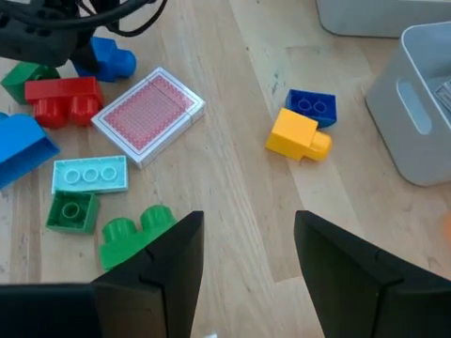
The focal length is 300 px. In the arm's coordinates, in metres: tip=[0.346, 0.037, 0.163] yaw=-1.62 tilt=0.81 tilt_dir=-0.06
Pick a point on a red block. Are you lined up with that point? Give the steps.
Red block: at (66, 99)
Going straight down, the gripper lands at: (228, 277)
Offset right in the picture ≈ -0.153 m
Offset up in the picture ≈ 0.154 m
Picture right, in the arm's axes = (cos(yaw), sin(yaw)) = (cos(-1.62), sin(-1.62)) = (-0.049, -0.999)
Picture up, in the arm's axes = (-sin(yaw), cos(yaw)) = (0.999, -0.049)
Move = offset right × picture right + offset up × picture up = -0.153 × (-0.049, -0.999) + 0.154 × (0.999, -0.049) = (0.161, 0.145) m
Goal = tip + move = (0.346, 0.037) + (0.161, 0.145) = (0.507, 0.182) m
Length of the move = √(0.161² + 0.145²) = 0.217 m
Lined up (within 0.02 m)? 0.217 ≥ 0.02, so no
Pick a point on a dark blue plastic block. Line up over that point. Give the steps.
Dark blue plastic block: at (7, 149)
Going straight down, the gripper lands at: (228, 277)
Offset right in the picture ≈ -0.186 m
Offset up in the picture ≈ 0.095 m
Picture right, in the arm's axes = (cos(yaw), sin(yaw)) = (cos(-1.62), sin(-1.62)) = (-0.049, -0.999)
Picture up, in the arm's axes = (-sin(yaw), cos(yaw)) = (0.999, -0.049)
Move = offset right × picture right + offset up × picture up = -0.186 × (-0.049, -0.999) + 0.095 × (0.999, -0.049) = (0.104, 0.181) m
Goal = tip + move = (0.346, 0.037) + (0.104, 0.181) = (0.450, 0.218) m
Length of the move = √(0.104² + 0.181²) = 0.209 m
Lined up before the move (within 0.02 m)? 0.209 ≥ 0.02, so no
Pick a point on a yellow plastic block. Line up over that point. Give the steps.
Yellow plastic block: at (296, 140)
Going straight down, the gripper lands at: (228, 277)
Offset right in the picture ≈ 0.061 m
Offset up in the picture ≈ 0.115 m
Picture right, in the arm's axes = (cos(yaw), sin(yaw)) = (cos(-1.62), sin(-1.62)) = (-0.049, -0.999)
Picture up, in the arm's axes = (-sin(yaw), cos(yaw)) = (0.999, -0.049)
Move = offset right × picture right + offset up × picture up = 0.061 × (-0.049, -0.999) + 0.115 × (0.999, -0.049) = (0.112, -0.067) m
Goal = tip + move = (0.346, 0.037) + (0.112, -0.067) = (0.458, -0.030) m
Length of the move = √(0.112² + (-0.067)²) = 0.131 m
Lined up before the move (within 0.02 m)? 0.131 ≥ 0.02, so no
